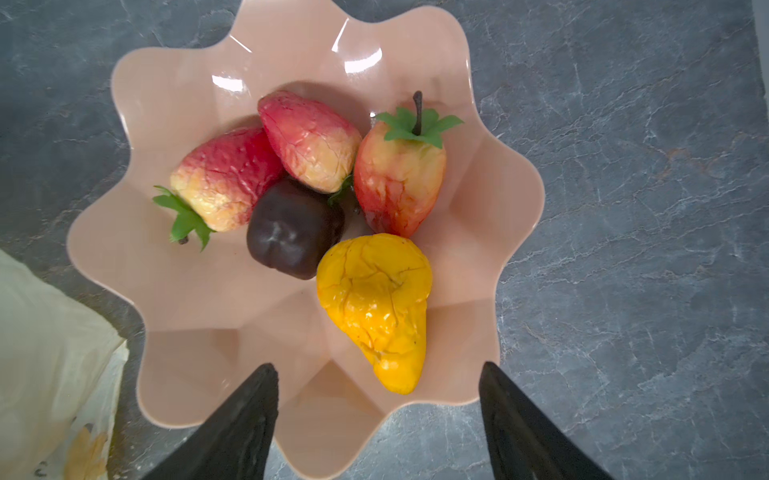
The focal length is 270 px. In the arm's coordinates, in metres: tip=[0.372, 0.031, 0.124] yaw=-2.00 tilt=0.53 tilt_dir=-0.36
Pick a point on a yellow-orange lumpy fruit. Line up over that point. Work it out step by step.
Yellow-orange lumpy fruit: at (374, 303)
Going straight down, the gripper lands at: (383, 343)
Offset right in the picture ≈ -0.005 m
Offset up in the picture ≈ 0.020 m
Picture right, in the arm's axes = (cos(yaw), sin(yaw)) = (cos(-2.00), sin(-2.00)) = (-0.416, -0.909)
Picture up, in the arm's axes = (-sin(yaw), cos(yaw)) = (0.909, -0.416)
Move = offset right * picture right + offset up * picture up = -0.005 * (-0.416, -0.909) + 0.020 * (0.909, -0.416) = (0.020, -0.004) m
Goal = tip + move = (0.372, 0.031) + (0.020, -0.004) = (0.392, 0.027) m
Length of the move = sqrt(0.020^2 + (-0.004)^2) = 0.02040 m
Lined up already (within 0.02 m)? 0.02040 >= 0.02, so no
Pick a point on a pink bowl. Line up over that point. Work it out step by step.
Pink bowl: at (187, 311)
Going straight down, the gripper lands at: (383, 343)
Offset right in the picture ≈ -0.130 m
Offset up in the picture ≈ 0.005 m
Picture right, in the arm's axes = (cos(yaw), sin(yaw)) = (cos(-2.00), sin(-2.00)) = (-0.416, -0.909)
Picture up, in the arm's axes = (-sin(yaw), cos(yaw)) = (0.909, -0.416)
Move = offset right * picture right + offset up * picture up = -0.130 * (-0.416, -0.909) + 0.005 * (0.909, -0.416) = (0.059, 0.116) m
Goal = tip + move = (0.372, 0.031) + (0.059, 0.116) = (0.431, 0.147) m
Length of the move = sqrt(0.059^2 + 0.116^2) = 0.130 m
Lined up already (within 0.02 m)? 0.130 >= 0.02, so no
